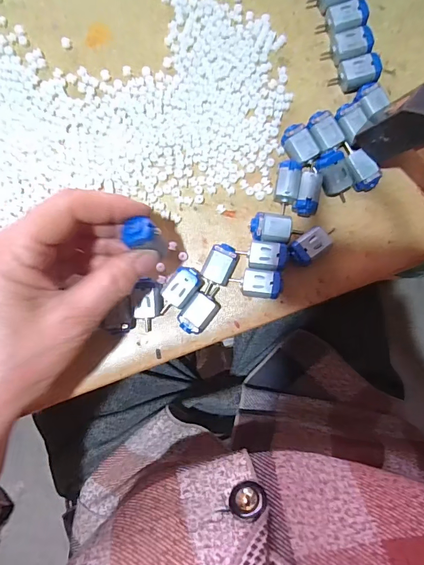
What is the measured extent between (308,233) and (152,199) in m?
0.11

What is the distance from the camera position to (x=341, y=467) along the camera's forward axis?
261 millimetres

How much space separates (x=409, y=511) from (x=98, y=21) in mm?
386

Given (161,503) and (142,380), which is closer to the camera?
(161,503)

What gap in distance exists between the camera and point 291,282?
10.97 inches

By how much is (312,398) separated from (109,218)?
0.27 metres

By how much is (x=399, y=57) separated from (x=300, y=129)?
10.3 centimetres

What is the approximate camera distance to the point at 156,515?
241 mm

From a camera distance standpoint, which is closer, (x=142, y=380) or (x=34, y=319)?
(x=34, y=319)

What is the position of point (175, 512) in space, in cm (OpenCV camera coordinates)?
(-2.3, 14.5, 24.3)

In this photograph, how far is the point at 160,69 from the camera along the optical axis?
0.28 metres

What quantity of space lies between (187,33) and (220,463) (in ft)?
1.00

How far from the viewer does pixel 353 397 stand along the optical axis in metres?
0.38

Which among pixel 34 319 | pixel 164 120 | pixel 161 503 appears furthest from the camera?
pixel 164 120

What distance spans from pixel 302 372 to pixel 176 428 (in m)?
0.14

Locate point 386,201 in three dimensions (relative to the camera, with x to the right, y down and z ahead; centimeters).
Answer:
(12.6, -5.9, 27.8)

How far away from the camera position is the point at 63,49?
0.28 metres

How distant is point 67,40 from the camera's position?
0.28m

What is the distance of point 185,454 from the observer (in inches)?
13.85

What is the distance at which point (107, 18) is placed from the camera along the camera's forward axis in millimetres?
282

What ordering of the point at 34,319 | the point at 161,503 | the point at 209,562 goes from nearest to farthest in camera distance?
the point at 34,319
the point at 209,562
the point at 161,503

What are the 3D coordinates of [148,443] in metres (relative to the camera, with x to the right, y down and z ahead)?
(-0.057, 0.144, 0.344)

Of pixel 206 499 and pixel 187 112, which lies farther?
pixel 187 112
